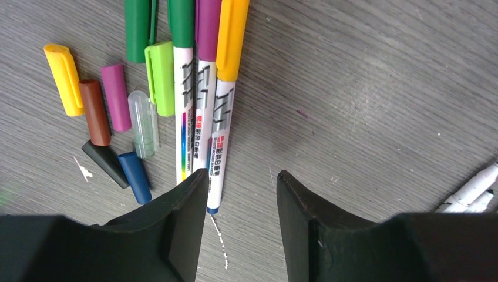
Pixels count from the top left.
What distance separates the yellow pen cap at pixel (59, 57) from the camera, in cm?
Estimated at 14.0 centimetres.

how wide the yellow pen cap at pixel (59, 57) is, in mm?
Around 14 millimetres across.

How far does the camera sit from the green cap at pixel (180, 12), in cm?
Maybe 11.9 centimetres.

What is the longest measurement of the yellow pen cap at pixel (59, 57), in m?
Maybe 0.042 metres.

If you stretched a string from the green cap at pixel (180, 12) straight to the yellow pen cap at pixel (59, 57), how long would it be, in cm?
It's about 7.8 centimetres.

